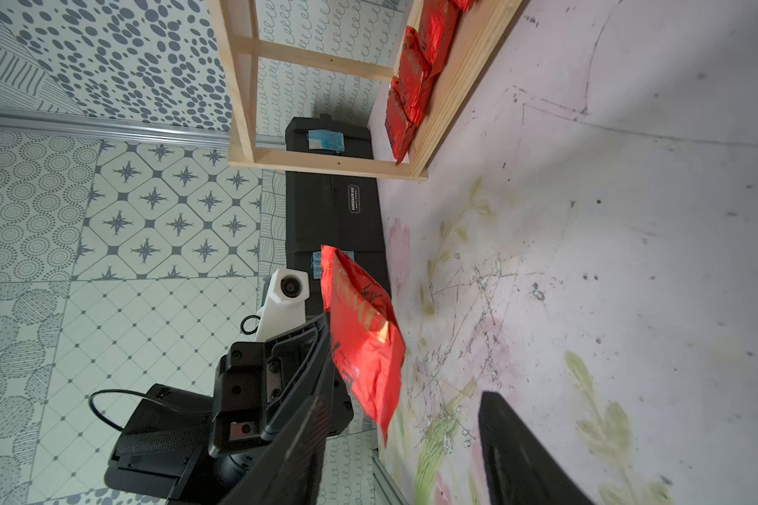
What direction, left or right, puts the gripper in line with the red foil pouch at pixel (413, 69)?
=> right
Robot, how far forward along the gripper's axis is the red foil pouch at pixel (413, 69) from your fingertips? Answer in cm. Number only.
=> 27.3
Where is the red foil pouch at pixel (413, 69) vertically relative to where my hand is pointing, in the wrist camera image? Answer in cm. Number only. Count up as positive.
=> 11.0
